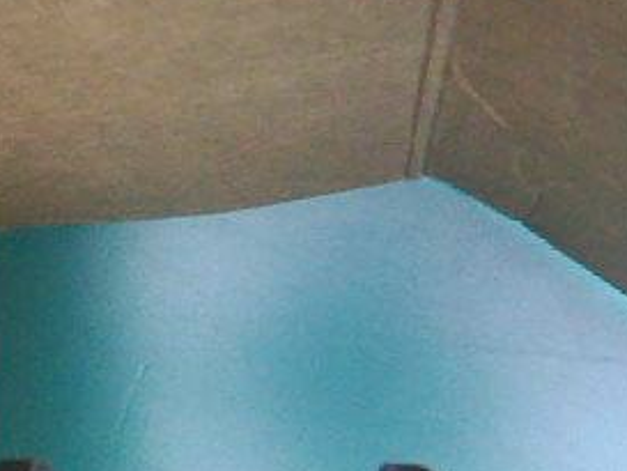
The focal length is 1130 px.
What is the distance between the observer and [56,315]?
26.2cm

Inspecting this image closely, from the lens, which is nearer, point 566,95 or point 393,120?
point 566,95

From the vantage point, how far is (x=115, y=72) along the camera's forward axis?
151mm

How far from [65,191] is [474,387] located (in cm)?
10.1

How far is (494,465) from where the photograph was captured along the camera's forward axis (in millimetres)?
257

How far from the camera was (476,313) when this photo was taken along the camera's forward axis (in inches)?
10.12

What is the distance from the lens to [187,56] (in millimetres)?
148

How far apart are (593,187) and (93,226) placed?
0.403 ft

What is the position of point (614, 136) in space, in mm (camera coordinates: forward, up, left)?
(153, 13, -39)

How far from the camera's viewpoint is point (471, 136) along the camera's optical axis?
197 millimetres

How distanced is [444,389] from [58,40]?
147mm

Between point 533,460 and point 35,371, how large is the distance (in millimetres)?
115

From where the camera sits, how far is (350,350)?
0.848 feet

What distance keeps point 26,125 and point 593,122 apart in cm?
8.2

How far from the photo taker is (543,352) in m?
0.26

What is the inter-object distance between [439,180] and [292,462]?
72 millimetres

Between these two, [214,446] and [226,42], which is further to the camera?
[214,446]

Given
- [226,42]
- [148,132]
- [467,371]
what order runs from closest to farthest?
[226,42] < [148,132] < [467,371]

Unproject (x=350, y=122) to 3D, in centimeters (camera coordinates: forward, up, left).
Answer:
(19.1, 1.9, -0.6)

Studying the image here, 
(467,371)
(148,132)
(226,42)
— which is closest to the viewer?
(226,42)

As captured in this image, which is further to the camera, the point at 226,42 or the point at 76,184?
the point at 76,184

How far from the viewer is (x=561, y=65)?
0.14 m

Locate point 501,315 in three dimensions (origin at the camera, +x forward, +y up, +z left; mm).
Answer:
(257, -18, -41)
